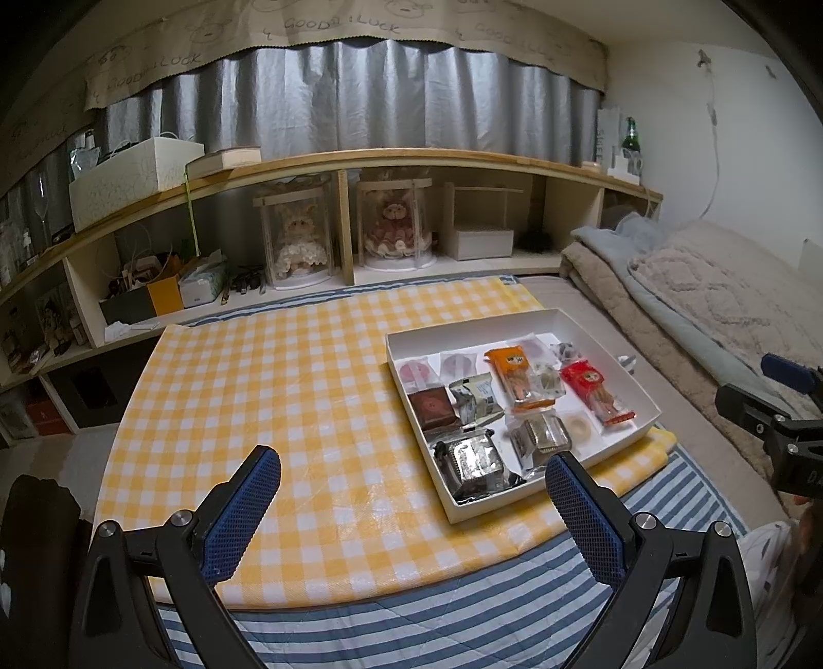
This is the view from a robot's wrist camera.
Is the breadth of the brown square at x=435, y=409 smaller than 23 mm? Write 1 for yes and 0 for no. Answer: 0
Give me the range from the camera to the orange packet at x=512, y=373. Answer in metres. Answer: around 0.427 m
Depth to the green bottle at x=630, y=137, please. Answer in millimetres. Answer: around 696 mm
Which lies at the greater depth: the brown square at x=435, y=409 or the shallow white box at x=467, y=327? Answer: the shallow white box
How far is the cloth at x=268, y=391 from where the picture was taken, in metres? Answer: around 0.411 m
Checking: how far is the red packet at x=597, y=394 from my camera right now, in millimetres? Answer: around 397 mm
